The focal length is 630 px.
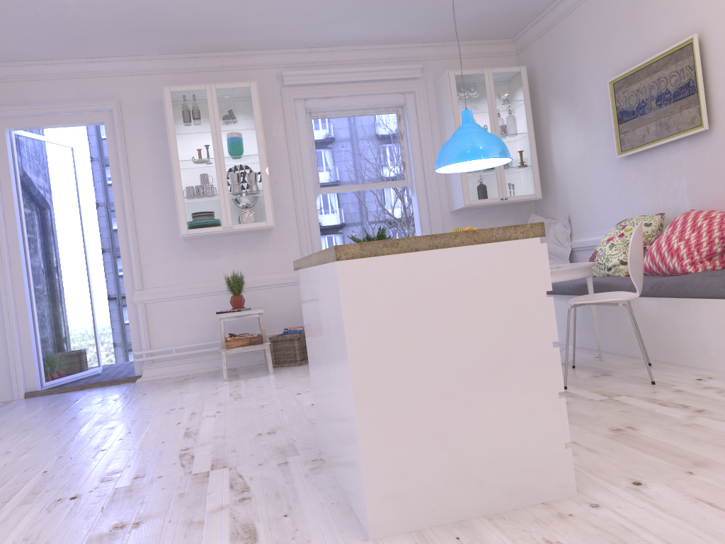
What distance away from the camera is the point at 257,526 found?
78.0 inches

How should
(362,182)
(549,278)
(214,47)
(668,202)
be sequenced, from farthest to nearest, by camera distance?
(362,182), (214,47), (668,202), (549,278)

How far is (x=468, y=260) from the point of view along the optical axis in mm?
1861

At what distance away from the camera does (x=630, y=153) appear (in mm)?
4860

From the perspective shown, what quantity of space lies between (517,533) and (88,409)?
3711 millimetres

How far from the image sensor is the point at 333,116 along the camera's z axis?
6.27 m

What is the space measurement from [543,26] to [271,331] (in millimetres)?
3882

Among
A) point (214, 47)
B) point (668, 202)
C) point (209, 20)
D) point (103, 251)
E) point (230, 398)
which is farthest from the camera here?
point (103, 251)

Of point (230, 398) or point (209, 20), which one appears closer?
point (230, 398)

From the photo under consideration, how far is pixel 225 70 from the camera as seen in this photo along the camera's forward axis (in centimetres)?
592

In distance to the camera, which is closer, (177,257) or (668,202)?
(668,202)

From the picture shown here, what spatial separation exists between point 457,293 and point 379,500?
2.08ft

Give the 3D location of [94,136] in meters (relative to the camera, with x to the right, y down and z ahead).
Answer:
(-3.76, -1.90, 8.82)

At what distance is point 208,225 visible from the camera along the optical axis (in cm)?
548

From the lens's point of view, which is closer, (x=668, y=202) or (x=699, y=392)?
(x=699, y=392)

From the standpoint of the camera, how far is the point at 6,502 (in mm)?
2554

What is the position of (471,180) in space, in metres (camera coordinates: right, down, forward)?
(1.04, -0.87, 5.99)

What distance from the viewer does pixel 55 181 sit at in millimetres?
6261

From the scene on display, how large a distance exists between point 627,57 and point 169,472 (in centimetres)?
440

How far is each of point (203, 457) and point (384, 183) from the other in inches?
159

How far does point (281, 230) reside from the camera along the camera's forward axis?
19.7 feet

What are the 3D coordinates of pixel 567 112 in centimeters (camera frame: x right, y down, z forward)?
(188, -146, 576)

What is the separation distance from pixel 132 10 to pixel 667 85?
3.97 meters
